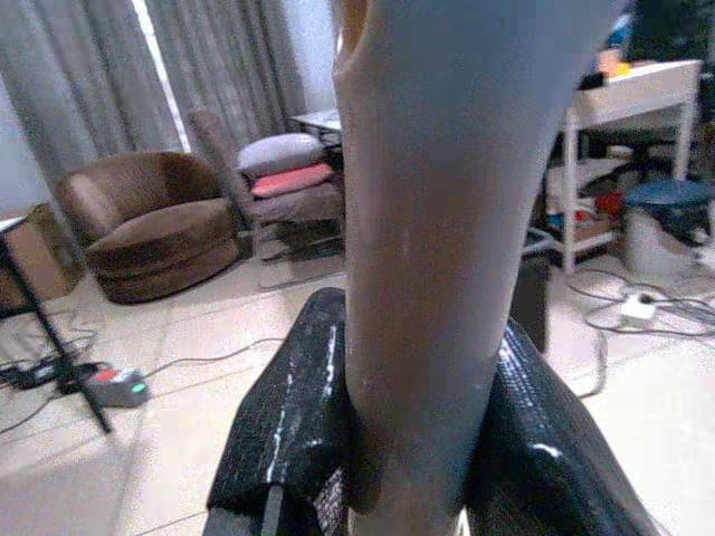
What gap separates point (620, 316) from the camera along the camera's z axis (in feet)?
4.219

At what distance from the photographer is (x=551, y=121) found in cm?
4.9

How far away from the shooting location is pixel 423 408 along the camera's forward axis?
0.057 meters

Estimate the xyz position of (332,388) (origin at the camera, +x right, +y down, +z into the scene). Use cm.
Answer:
(-0.3, 1.6, 6.1)

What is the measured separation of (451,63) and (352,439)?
0.163 ft

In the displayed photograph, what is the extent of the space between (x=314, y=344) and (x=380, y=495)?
0.080ft

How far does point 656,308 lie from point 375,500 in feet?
4.931

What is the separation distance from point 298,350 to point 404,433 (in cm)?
1.9

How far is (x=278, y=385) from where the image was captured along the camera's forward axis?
6.1 cm

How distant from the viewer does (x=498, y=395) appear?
0.062 meters

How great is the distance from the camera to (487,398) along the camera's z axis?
0.202 feet

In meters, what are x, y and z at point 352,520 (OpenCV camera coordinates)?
(-0.001, 0.045, 0.081)

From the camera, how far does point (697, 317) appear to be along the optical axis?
4.048 feet

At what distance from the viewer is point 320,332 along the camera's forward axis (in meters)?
0.068

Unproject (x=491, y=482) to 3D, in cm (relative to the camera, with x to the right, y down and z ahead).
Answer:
(1.8, 2.8, 6.0)

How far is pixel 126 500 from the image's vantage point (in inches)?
40.90
